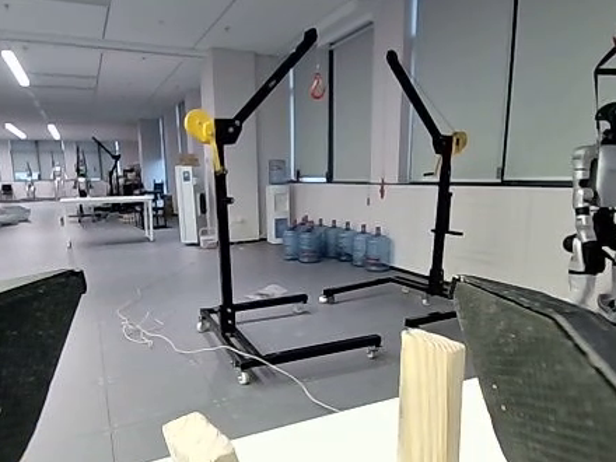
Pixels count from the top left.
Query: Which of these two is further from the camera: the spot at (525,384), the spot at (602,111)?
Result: spot at (602,111)
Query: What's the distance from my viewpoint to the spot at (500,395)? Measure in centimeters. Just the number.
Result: 8.0
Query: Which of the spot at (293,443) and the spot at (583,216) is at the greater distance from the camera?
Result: spot at (583,216)
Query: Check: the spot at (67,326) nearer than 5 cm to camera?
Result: No
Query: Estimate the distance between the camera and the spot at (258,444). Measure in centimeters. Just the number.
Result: 52.3
